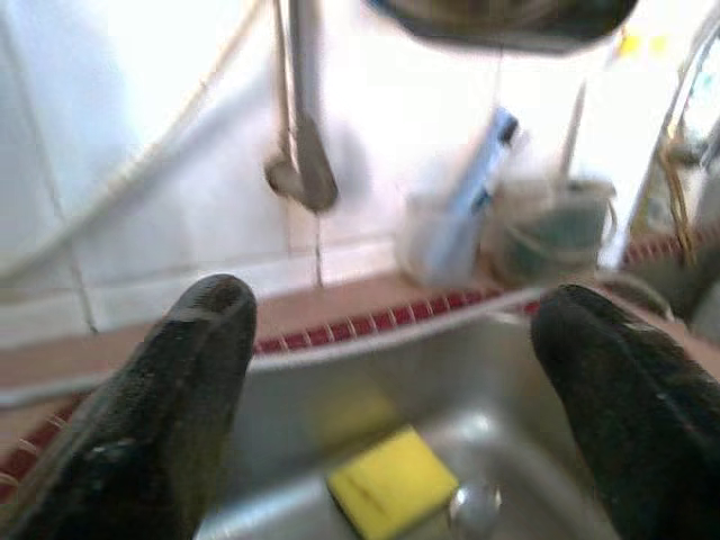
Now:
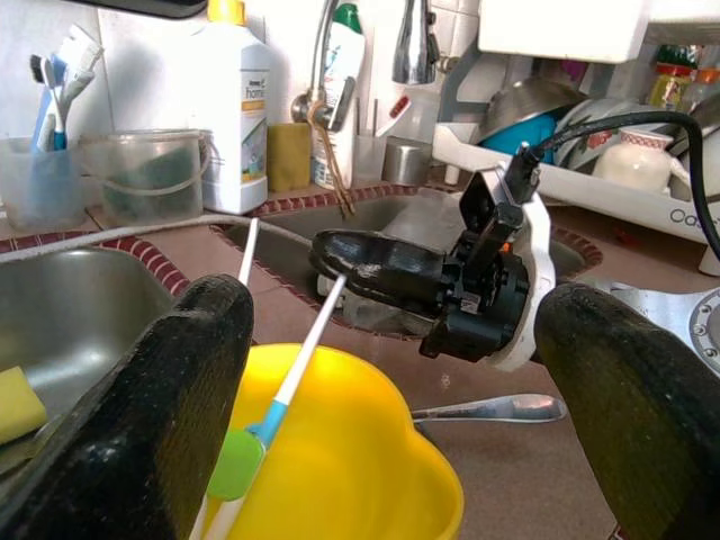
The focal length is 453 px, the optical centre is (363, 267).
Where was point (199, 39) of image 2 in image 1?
[611, 80]
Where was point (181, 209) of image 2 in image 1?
[579, 267]
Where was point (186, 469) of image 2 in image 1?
on the gripper
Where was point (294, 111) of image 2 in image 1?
hidden
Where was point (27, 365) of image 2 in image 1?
[417, 426]
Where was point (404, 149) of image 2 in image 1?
out of view
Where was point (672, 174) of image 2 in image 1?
out of view
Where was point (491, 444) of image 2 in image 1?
out of view
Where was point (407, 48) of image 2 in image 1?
out of view
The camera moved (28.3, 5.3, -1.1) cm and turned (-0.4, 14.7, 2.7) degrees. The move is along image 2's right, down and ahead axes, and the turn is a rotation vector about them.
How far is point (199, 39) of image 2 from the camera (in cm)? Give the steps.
Same point in image 1: (611, 80)
Lens distortion: small
With the camera's turn undone = (611, 80) rotated by (0.4, -14.7, -2.7) degrees = (468, 86)
Disparity in x = 468 - 199 = 269 px
Pixels from centre = 468 - 363 = 105 px
Depth = (focal length * move right - pixels from centre * move ahead) / disparity = (453 * 28.3 - 105 * (-1.1)) / 269 = (12819.9 - (-115.5)) / 269 = 12935.4 / 269 = 48.1 cm
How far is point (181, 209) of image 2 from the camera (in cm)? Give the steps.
Same point in image 1: (579, 267)
Lens distortion: small
With the camera's turn undone = (579, 267) rotated by (0.4, -14.7, -2.7) degrees = (449, 257)
Disparity in x = 449 - 181 = 268 px
Pixels from centre = 449 - 363 = 86 px
Depth = (focal length * move right - pixels from centre * move ahead) / disparity = (453 * 28.3 - 86 * (-1.1)) / 268 = (12819.9 - (-94.6)) / 268 = 12914.5 / 268 = 48.2 cm
